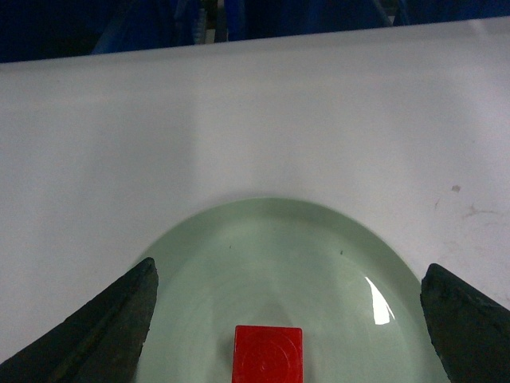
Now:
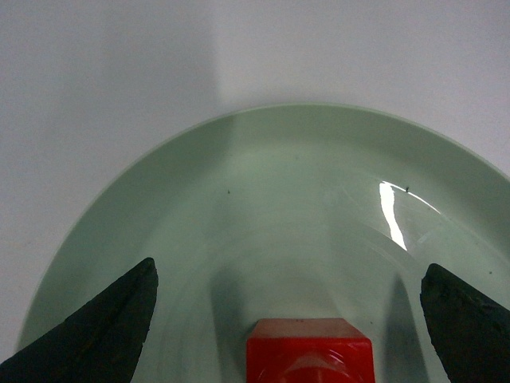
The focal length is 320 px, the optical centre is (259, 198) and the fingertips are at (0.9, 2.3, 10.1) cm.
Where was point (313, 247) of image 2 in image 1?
[280, 285]
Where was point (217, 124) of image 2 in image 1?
[225, 206]
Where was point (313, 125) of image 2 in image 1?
[284, 210]
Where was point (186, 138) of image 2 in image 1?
[205, 213]
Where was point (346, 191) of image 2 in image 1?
[303, 251]
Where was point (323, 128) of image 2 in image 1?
[290, 212]
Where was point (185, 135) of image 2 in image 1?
[204, 211]
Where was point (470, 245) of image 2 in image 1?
[377, 289]
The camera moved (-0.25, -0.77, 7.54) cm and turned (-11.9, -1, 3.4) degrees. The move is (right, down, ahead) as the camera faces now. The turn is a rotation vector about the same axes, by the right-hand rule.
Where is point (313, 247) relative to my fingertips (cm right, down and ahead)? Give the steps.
Match in image 1: (280, 285)
Lens distortion: small
With the camera's turn undone = (280, 285) rotated by (11.9, 1, -3.4) degrees = (288, 215)
Parallax in y = 215 - 247 = -32 px
Pixels from centre = 215 - 198 = 17 px
Depth = (focal length * move down - pixels from centre * move ahead) / parallax = (320 * (-0.77) - 17 * 7.54) / (-32) = (-246.4 - 128.18) / (-32) = -374.58 / (-32) = 11.7 cm
Right of the camera = (x - centre x) * depth / focal length = (313 - 259) * 11.7 / 320 = 2.0 cm
Down from the camera = (y - centre y) * depth / focal length = (247 - 198) * 11.7 / 320 = 1.8 cm
From the fingertips = (right, down, depth) - fingertips = (2.0, 1.8, 11.7) - (0.9, 2.3, 10.1) = (1.1, -0.5, 1.6) cm
Between the fingers? no
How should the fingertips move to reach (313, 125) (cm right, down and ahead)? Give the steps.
Match in image 1: (284, 210)
Lens distortion: small
With the camera's turn undone = (284, 210) rotated by (11.9, 1, -3.4) degrees = (289, 141)
Parallax in x = 289 - 313 = -24 px
Pixels from centre = 289 - 259 = 30 px
Depth = (focal length * move right - pixels from centre * move ahead) / parallax = (320 * (-0.25) - 30 * 7.54) / (-24) = (-80 - 226.2) / (-24) = -306.2 / (-24) = 12.8 cm
Right of the camera = (x - centre x) * depth / focal length = (313 - 259) * 12.8 / 320 = 2.2 cm
Down from the camera = (y - centre y) * depth / focal length = (125 - 198) * 12.8 / 320 = -2.9 cm
From the fingertips = (right, down, depth) - fingertips = (2.2, -2.9, 12.8) - (0.9, 2.3, 10.1) = (1.3, -5.2, 2.7) cm
Between the fingers? no
